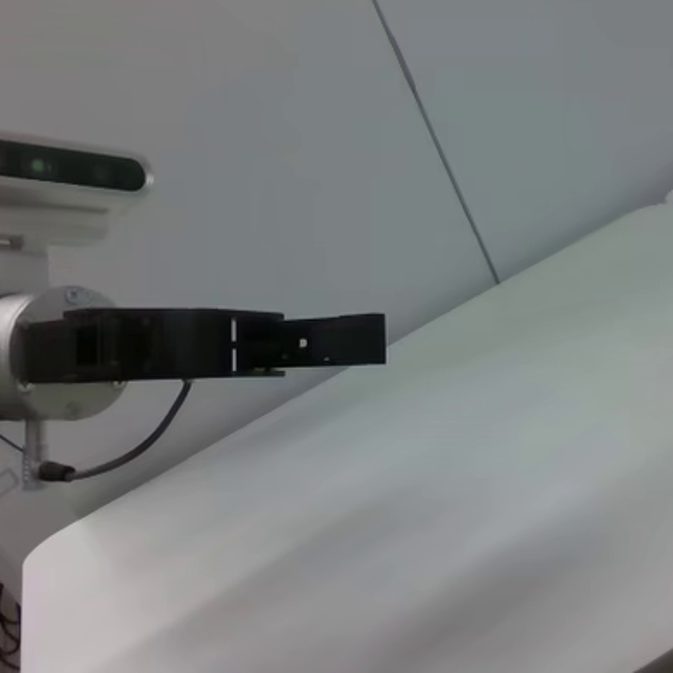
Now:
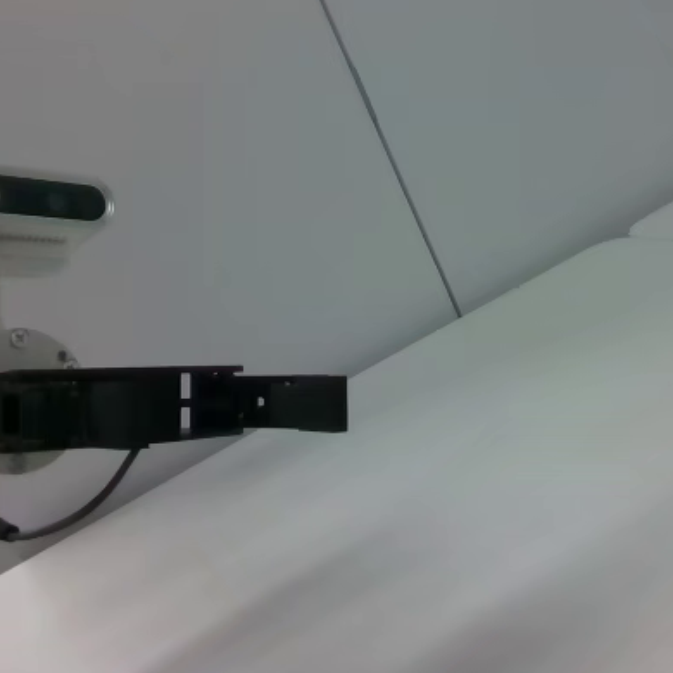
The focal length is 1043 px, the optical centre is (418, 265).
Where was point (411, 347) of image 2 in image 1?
[448, 313]
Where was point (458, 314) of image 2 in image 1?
[496, 281]
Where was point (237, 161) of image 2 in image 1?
[277, 132]
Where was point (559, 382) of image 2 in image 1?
[595, 340]
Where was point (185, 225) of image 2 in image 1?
[228, 194]
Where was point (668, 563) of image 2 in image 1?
out of view
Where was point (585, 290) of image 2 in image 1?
[620, 255]
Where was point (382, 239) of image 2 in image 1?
[419, 207]
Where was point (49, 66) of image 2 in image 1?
[96, 40]
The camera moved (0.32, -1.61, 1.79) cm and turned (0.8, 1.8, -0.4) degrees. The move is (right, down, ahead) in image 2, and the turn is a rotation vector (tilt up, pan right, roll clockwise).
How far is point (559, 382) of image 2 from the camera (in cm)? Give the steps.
Match in image 1: (595, 340)
Lens distortion: small
Corrected for the turn = (595, 340) rotated by (-0.8, -1.8, 0.4) degrees = (561, 355)
Parallax in y = 355 − 382 = -27 px
Pixels from centre = 355 − 265 = 90 px
Depth = (focal length × move down − pixels from centre × move ahead) ÷ parallax = (1043 × (-1.61) − 90 × 1.79) ÷ (-27) = (-1679.23 − 161.1) ÷ (-27) = -1840.33 ÷ (-27) = 68.2 cm
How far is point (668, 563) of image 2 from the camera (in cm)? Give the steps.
Match in image 1: out of view, so can't triangulate
Depth ≈ 44.5 cm
